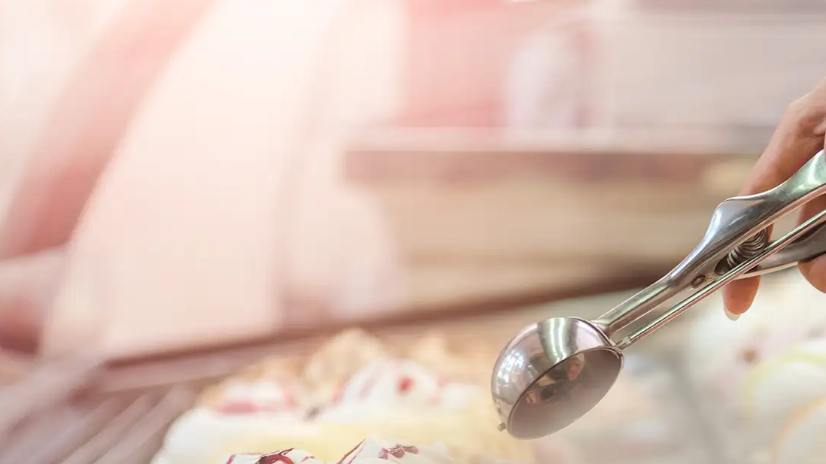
- the scoop bowl near (x=553, y=375) width estimate (millimeters): 52
